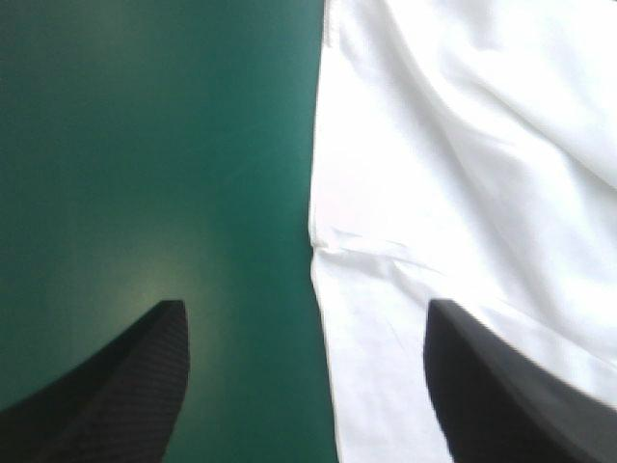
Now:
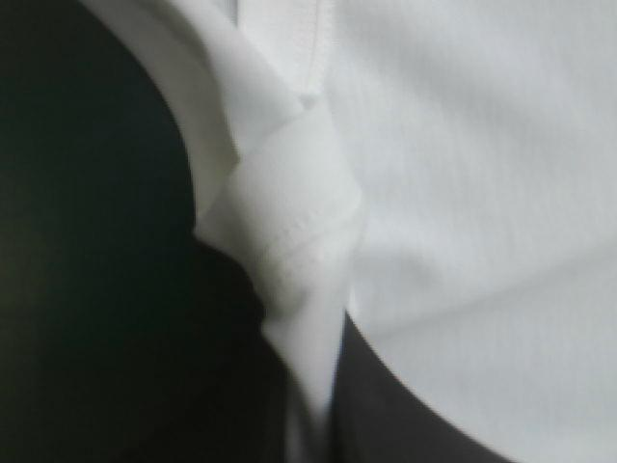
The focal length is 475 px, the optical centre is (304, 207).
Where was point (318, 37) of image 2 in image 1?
[498, 264]
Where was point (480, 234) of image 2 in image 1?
[594, 351]
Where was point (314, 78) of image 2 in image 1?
[498, 283]
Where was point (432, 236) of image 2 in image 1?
[566, 353]
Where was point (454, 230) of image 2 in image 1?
[578, 349]
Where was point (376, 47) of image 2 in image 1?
[527, 265]
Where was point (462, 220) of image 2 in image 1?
[582, 344]
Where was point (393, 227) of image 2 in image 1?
[545, 349]
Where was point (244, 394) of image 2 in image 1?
on the gripper
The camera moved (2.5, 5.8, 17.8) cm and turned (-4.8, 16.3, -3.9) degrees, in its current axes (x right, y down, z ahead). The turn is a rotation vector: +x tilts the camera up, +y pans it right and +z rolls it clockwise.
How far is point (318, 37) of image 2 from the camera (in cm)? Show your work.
In image 1: (498, 264)
Lens distortion: small
Corrected for the turn = (498, 264) rotated by (4.8, -16.3, 3.9) degrees = (350, 229)
Disparity in y = 229 - 37 = 192 px
Pixels from centre = 229 - 207 = 22 px
Depth = (focal length · move down - pixels from centre · move ahead) / disparity = (475 · 5.8 - 22 · 17.8) / 192 = (2755 - 391.6) / 192 = 2363.4 / 192 = 12.3 cm
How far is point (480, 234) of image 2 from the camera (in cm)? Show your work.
In image 1: (594, 351)
Lens distortion: small
Corrected for the turn = (594, 351) rotated by (4.8, -16.3, 3.9) degrees = (421, 307)
Disparity in y = 307 - 234 = 73 px
Pixels from centre = 307 - 207 = 100 px
Depth = (focal length · move down - pixels from centre · move ahead) / disparity = (475 · 5.8 - 100 · 17.8) / 73 = (2755 - 1780) / 73 = 975 / 73 = 13.4 cm
